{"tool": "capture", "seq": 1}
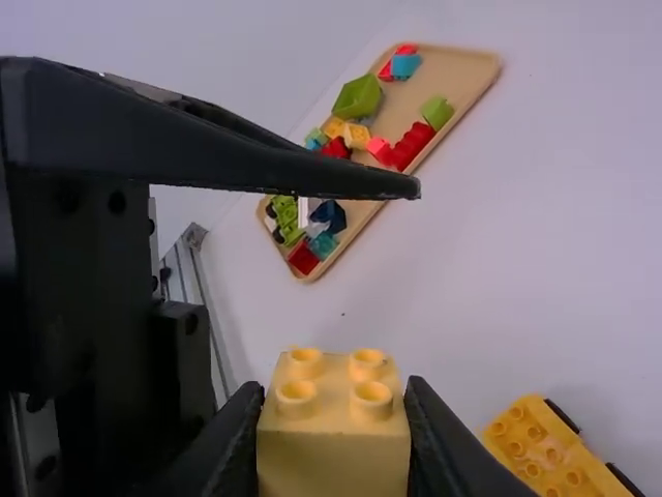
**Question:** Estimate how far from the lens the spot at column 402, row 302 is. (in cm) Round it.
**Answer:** 42 centimetres

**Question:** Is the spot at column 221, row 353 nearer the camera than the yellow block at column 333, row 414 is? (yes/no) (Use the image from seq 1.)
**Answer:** no

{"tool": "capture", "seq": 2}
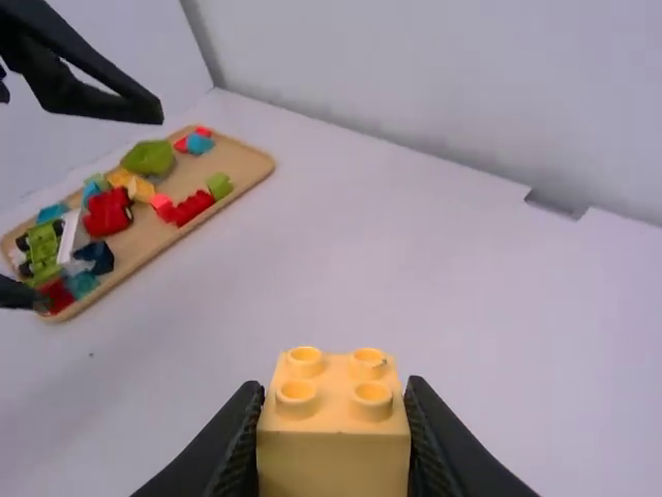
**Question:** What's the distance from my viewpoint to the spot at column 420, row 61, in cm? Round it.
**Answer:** 53 centimetres

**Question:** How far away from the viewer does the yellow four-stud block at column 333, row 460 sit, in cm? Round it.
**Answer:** 8 centimetres

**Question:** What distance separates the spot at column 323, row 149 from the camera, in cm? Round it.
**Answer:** 64 centimetres

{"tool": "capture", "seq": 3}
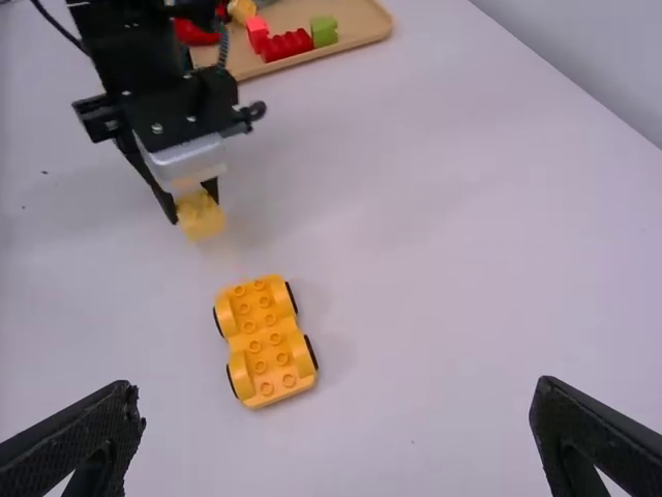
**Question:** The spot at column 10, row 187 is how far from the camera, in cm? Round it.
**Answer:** 42 centimetres

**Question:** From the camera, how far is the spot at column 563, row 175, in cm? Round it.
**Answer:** 39 centimetres

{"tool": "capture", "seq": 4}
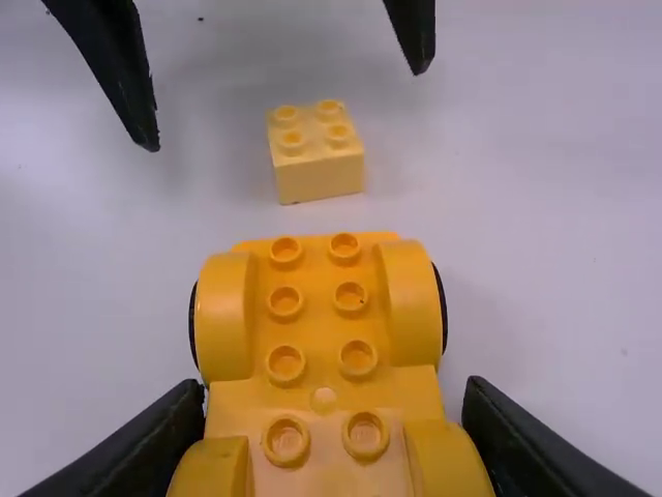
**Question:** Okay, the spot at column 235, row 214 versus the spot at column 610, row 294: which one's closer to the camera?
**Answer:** the spot at column 610, row 294

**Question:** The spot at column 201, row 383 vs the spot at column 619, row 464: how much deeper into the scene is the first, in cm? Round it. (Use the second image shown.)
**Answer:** 11 centimetres

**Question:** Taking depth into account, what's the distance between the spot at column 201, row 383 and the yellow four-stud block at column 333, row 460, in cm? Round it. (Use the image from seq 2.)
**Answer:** 34 centimetres

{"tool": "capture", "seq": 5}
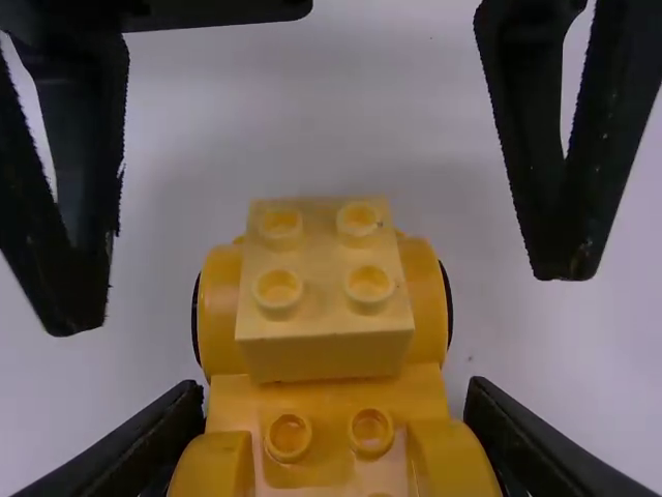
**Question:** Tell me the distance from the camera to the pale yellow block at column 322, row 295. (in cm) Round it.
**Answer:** 8 centimetres

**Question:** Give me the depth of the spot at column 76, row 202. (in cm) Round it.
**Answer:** 8 centimetres

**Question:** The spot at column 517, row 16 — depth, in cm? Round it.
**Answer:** 10 centimetres

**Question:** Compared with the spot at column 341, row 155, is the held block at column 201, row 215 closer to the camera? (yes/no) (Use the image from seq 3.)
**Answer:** yes

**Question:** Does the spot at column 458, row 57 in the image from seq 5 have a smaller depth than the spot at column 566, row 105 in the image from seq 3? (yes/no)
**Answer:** yes

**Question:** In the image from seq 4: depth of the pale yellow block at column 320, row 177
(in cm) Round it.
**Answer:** 15 centimetres

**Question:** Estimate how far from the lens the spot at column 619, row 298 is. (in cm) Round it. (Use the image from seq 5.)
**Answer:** 12 centimetres

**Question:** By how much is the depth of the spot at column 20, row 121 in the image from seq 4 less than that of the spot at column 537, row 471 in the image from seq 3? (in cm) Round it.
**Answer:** 6 centimetres

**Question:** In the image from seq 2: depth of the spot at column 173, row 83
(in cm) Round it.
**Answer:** 82 centimetres

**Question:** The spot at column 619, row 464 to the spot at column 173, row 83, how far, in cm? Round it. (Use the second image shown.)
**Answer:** 90 centimetres

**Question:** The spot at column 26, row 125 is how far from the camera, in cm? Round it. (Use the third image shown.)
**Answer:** 47 centimetres

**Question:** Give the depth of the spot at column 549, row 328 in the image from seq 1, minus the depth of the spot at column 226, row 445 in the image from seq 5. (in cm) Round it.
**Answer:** 24 centimetres

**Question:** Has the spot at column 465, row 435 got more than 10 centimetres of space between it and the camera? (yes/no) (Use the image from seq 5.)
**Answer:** no

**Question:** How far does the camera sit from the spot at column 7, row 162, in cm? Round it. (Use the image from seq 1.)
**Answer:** 8 centimetres

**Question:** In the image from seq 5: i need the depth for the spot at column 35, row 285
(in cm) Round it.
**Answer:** 7 centimetres

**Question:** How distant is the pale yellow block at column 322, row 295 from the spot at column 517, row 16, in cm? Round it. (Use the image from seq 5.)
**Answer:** 8 centimetres

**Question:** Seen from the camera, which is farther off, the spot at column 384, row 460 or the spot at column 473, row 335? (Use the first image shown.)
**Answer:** the spot at column 473, row 335

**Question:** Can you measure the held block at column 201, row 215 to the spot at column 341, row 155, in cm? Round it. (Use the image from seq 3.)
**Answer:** 17 centimetres

